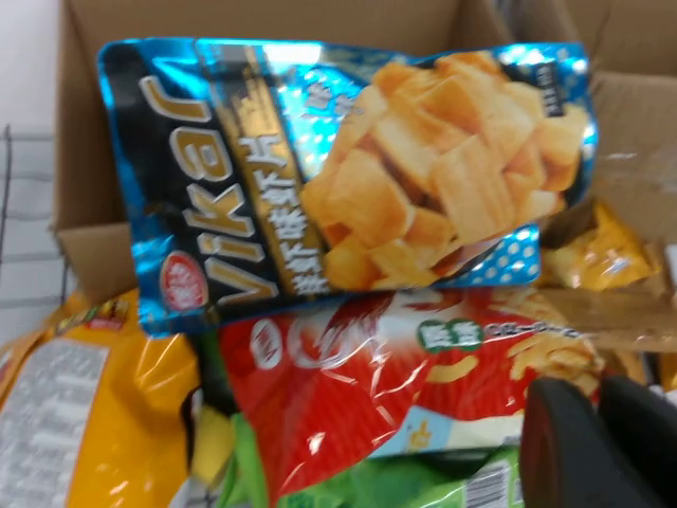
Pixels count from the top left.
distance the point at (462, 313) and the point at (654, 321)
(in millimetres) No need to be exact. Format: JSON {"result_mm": 205}
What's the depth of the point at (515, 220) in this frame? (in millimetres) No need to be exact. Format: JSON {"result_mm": 301}
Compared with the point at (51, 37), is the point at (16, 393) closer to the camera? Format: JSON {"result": true}
